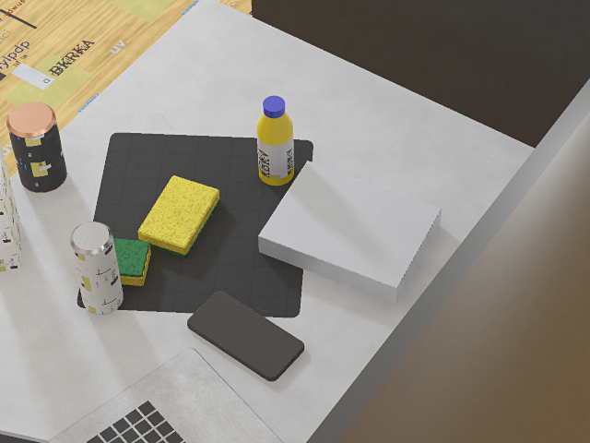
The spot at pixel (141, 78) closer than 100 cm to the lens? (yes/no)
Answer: No
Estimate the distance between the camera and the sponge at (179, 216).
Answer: Approx. 195 cm
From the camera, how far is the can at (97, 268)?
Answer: Approx. 179 cm
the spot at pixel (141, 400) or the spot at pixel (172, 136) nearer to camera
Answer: The spot at pixel (141, 400)
